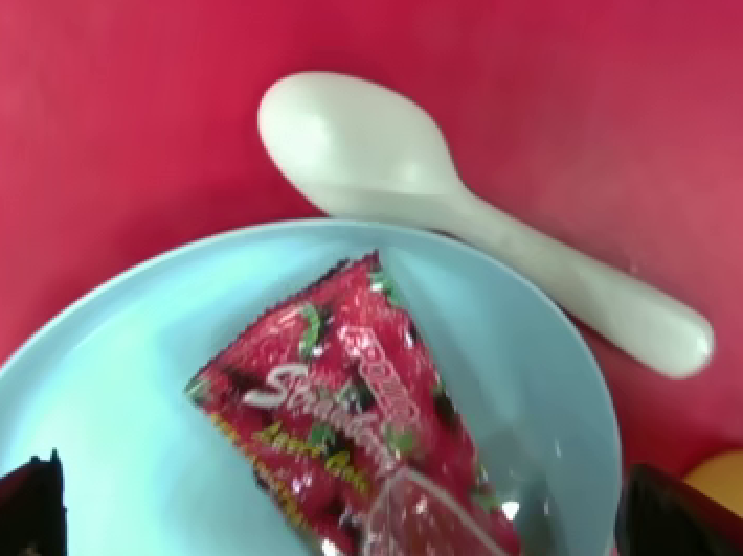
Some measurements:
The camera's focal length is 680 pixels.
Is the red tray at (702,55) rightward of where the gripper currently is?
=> Yes.
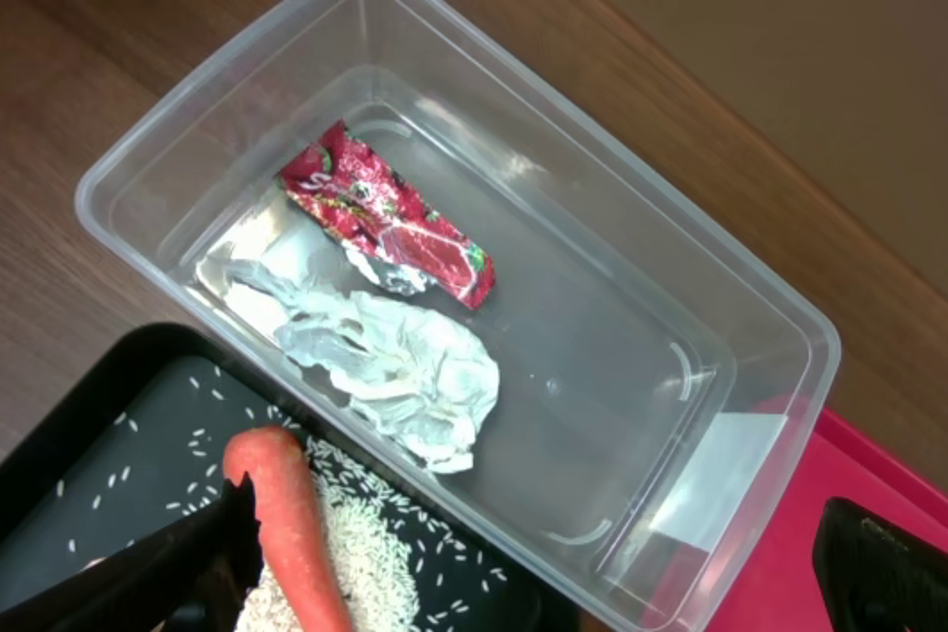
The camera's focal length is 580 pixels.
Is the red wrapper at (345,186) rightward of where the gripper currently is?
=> No.
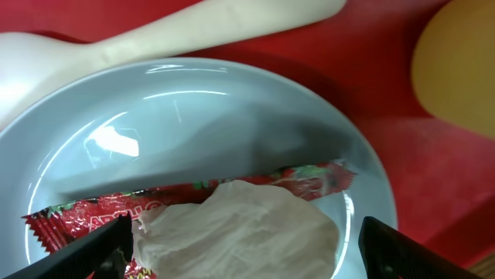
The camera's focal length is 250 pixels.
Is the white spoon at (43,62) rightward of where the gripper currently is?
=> No.
